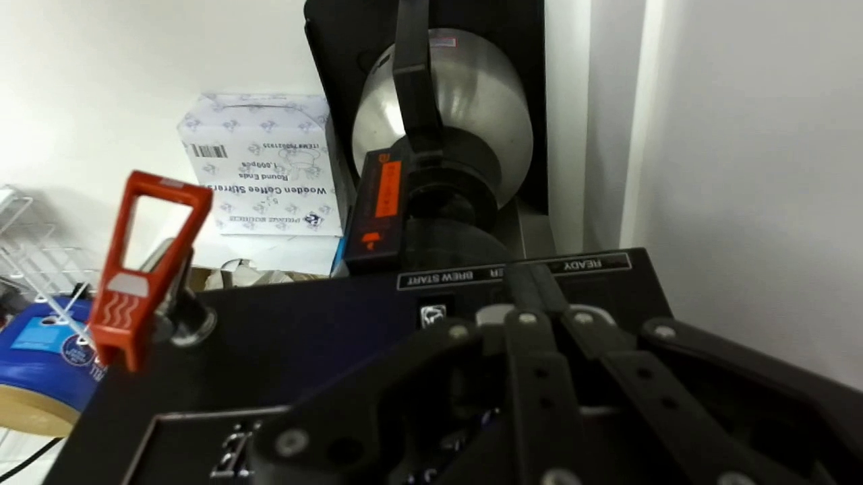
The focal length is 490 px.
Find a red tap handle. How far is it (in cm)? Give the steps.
Pixel: (133, 290)
Edge pixels: (124, 353), (173, 179)
Size in the image = √((173 − 124)² + (353 − 179)²) = 181 px
Actual size ≈ 6.0 cm
Distance = focal length × actual size / size in the image = 490 × 6.0 / 181 = 16.2 cm
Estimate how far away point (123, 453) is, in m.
0.164
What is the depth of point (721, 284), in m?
0.295
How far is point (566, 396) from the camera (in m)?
0.091
